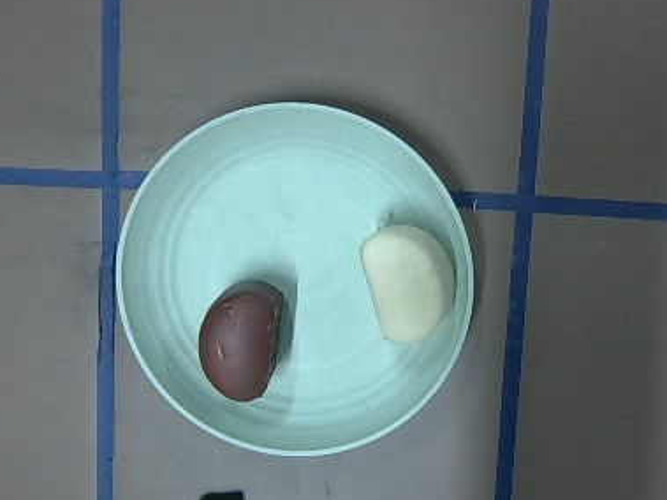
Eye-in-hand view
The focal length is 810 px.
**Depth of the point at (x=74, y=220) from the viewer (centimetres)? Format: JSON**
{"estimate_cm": 49.9}

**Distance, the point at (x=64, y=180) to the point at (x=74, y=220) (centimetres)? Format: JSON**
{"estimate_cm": 2.4}

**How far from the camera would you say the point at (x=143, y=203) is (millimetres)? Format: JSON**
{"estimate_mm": 467}

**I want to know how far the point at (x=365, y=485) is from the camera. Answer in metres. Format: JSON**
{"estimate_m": 0.501}

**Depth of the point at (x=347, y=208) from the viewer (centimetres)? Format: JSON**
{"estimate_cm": 47.3}

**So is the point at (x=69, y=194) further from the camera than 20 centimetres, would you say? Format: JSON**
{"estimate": true}

